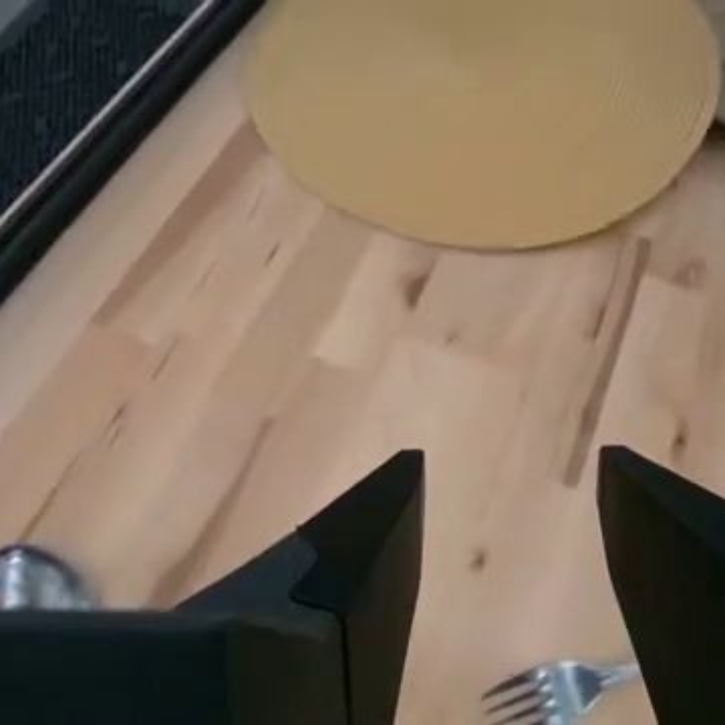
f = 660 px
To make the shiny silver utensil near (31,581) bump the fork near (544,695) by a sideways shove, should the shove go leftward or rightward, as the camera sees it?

rightward

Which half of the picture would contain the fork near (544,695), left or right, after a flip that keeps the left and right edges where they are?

right

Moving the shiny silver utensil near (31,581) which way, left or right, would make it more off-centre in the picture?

left

